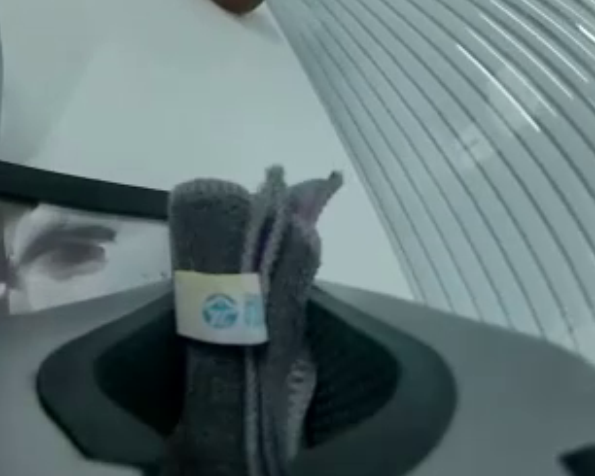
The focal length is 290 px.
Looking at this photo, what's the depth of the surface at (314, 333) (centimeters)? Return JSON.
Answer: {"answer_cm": 9.4}
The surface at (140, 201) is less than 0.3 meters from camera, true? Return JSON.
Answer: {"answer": true}
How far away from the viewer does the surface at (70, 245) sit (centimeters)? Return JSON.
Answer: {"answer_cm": 10.2}
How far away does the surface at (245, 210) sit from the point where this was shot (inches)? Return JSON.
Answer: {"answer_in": 3.7}
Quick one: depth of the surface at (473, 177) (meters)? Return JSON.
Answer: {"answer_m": 0.268}
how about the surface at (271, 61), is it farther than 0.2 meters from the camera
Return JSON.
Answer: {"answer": true}
